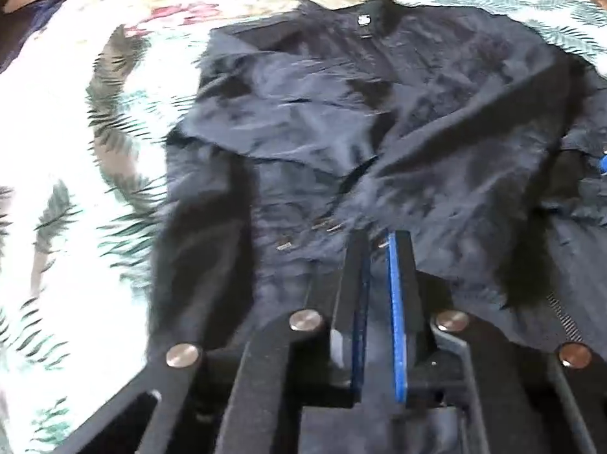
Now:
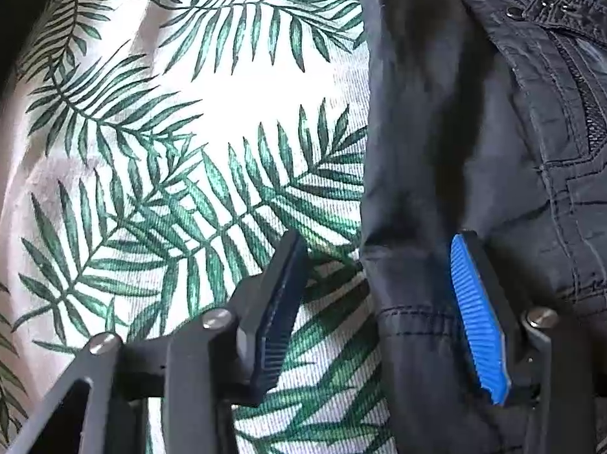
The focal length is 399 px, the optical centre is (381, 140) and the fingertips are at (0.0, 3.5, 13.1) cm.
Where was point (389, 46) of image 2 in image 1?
[154, 316]
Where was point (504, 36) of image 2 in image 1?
[264, 281]
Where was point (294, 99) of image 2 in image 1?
[120, 346]
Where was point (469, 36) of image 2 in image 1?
[226, 291]
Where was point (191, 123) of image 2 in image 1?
[64, 359]
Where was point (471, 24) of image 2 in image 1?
[235, 273]
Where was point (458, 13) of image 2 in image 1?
[226, 263]
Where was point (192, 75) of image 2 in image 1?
[64, 320]
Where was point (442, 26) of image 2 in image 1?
[204, 283]
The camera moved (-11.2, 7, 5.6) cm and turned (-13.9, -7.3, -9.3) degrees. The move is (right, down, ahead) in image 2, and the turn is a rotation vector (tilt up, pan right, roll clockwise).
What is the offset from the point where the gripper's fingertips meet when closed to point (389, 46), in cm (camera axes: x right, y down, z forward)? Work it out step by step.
In image 1: (154, 316)
Lens distortion: too large to triangulate
Estimated depth ~ 15.5 cm
Right of the camera = (x - centre x) * depth / focal length = (389 - 381) * 15.5 / 399 = 0.3 cm
Down from the camera = (y - centre y) * depth / focal length = (46 - 140) * 15.5 / 399 = -3.7 cm
Offset = (right, down, depth) - fingertips = (0.3, -3.7, 15.5) - (0.0, 3.5, 13.1) = (0.3, -7.2, 2.4) cm
Would closing now pinch that exact spot? no
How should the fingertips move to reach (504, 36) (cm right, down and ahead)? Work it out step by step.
In image 1: (264, 281)
Lens distortion: too large to triangulate
Estimated depth ~ 18.8 cm
Right of the camera ~ 6.1 cm
Down from the camera ~ -5.2 cm
Offset = (right, down, depth) - fingertips = (6.1, -5.2, 18.8) - (0.0, 3.5, 13.1) = (6.1, -8.7, 5.7) cm
Would closing now pinch that exact spot? no
